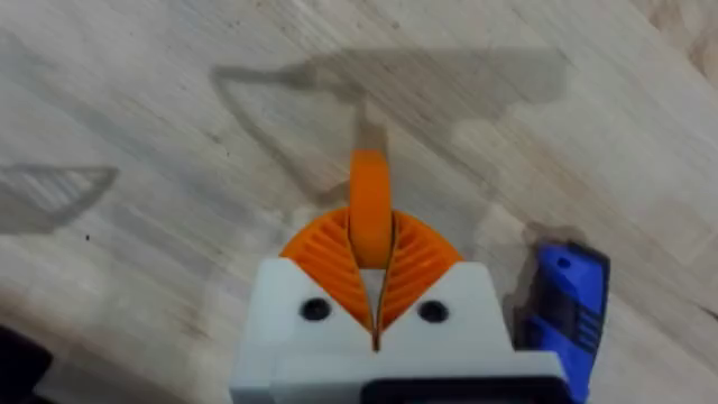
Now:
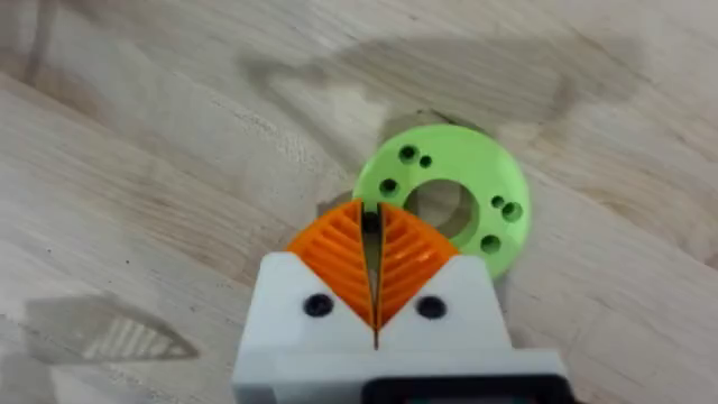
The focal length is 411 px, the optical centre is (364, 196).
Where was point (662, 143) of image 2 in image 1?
out of view
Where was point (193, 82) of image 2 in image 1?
out of view
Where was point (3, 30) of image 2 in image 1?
out of view
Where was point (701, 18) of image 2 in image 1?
out of view
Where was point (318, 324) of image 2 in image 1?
moved
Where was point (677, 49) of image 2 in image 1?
out of view
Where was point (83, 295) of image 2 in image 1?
out of view
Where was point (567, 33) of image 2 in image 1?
out of view
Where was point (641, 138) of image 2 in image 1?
out of view
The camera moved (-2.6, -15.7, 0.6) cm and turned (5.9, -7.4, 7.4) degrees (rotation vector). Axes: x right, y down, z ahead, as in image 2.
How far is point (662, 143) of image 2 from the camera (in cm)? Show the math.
Same point in image 1: out of view, so can't triangulate
Depth by eye ≈ 21.0 cm
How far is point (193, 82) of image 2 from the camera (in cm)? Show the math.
Same point in image 1: out of view, so can't triangulate
Depth by eye ≈ 21.6 cm
